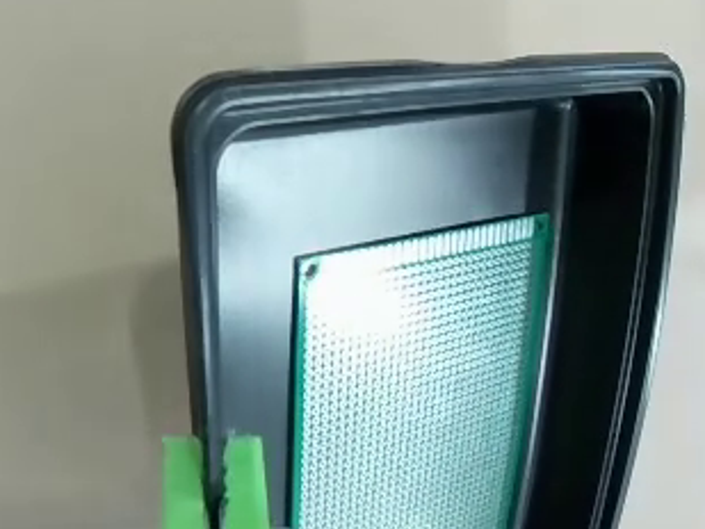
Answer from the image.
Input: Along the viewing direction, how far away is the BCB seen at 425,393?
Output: Approximately 18.9 centimetres.
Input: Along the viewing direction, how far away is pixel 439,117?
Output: Approximately 16.7 centimetres.
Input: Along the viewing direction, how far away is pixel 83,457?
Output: Approximately 23.1 centimetres.
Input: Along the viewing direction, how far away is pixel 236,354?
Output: Approximately 15.7 centimetres.
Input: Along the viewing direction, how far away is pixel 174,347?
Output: Approximately 23.9 centimetres.
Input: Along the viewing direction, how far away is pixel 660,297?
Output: Approximately 19.2 centimetres.
